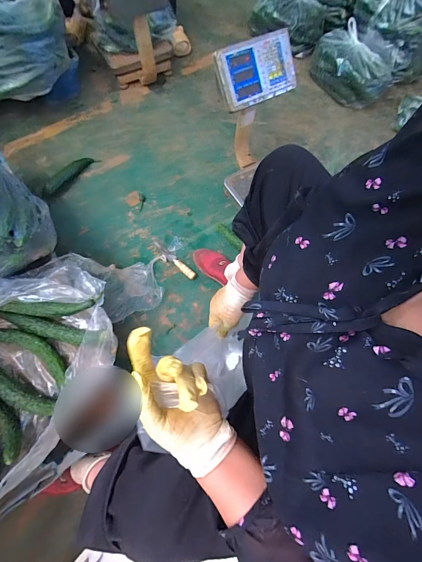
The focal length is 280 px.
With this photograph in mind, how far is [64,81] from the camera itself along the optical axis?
110.5 cm

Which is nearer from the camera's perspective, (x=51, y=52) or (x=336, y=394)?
(x=336, y=394)

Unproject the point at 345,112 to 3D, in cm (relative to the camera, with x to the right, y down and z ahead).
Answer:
(65.1, -81.7, 136.2)

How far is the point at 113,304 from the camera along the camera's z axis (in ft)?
2.775

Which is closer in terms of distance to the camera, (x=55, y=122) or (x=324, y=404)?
(x=324, y=404)

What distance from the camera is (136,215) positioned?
40.51 inches

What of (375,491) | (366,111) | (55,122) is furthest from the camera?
(366,111)

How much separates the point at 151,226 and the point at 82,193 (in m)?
0.307

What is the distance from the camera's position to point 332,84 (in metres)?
1.250

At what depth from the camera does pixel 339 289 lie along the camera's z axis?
9.37 inches

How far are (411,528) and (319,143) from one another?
4.457ft

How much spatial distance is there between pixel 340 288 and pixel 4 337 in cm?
75.1

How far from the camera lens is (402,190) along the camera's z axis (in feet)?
0.682

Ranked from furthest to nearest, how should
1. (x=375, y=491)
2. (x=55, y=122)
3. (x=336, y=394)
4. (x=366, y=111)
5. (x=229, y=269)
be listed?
(x=366, y=111) > (x=55, y=122) > (x=229, y=269) > (x=336, y=394) > (x=375, y=491)

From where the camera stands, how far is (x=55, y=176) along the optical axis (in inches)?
42.48

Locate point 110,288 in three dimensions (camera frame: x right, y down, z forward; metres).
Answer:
(-0.307, 0.022, 0.855)

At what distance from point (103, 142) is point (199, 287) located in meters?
0.764

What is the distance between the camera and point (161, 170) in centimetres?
113.2

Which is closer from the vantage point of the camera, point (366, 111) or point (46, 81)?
point (46, 81)

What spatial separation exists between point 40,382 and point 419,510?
2.381 ft

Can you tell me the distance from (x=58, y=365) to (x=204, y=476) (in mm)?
481

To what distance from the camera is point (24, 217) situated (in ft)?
2.256

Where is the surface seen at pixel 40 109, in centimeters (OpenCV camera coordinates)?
(-69.7, -70.3, 114.9)
